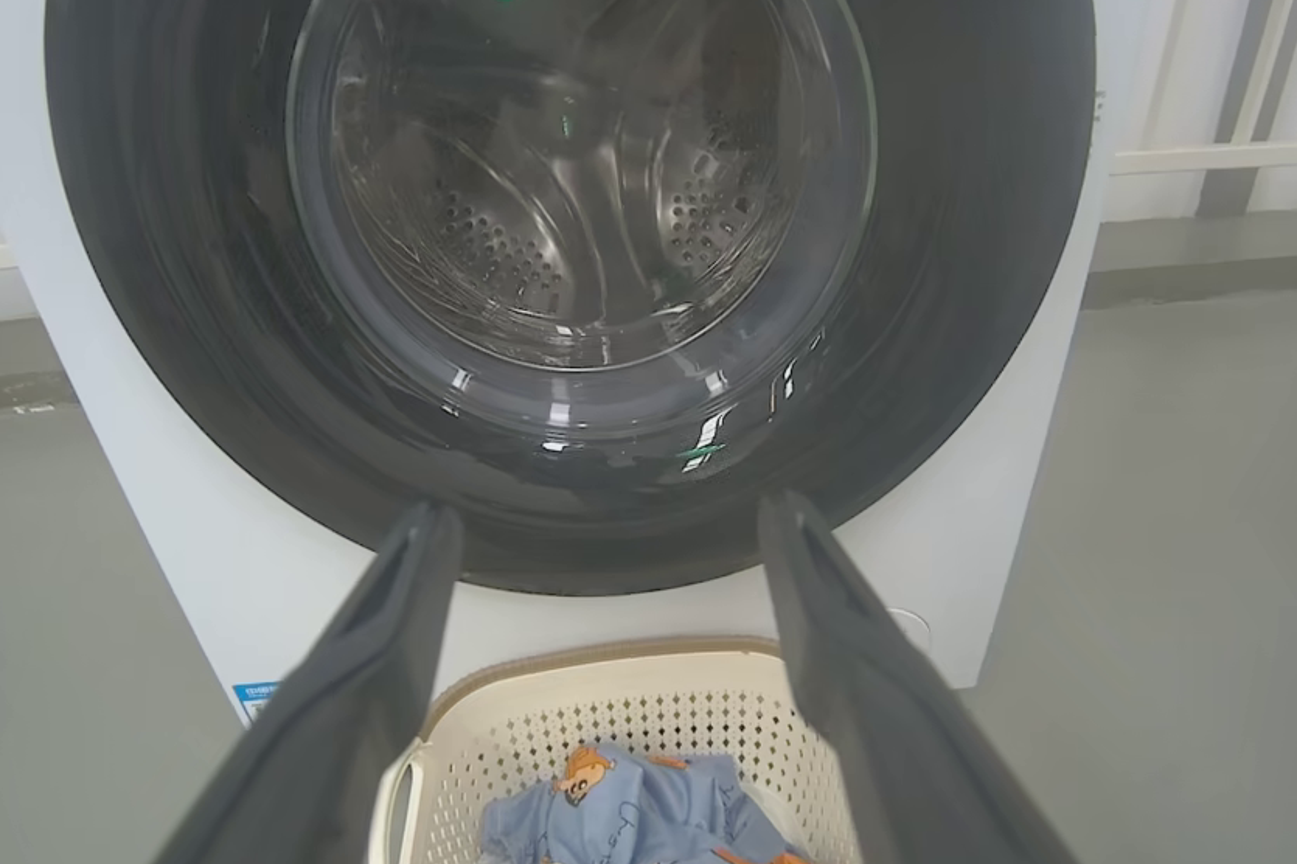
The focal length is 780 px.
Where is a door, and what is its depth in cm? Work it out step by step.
Location: (182, 302)
Opposite edges: (75, 216), (1067, 216)
Apparent size = 1067 − 75 = 992 px
Actual size ≈ 46.2 cm
Depth = focal length × actual size ÷ apparent size = 780 × 46.2 ÷ 992 = 36.3 cm
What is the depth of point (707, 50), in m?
0.398
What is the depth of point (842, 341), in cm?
43.2
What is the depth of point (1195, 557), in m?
0.749
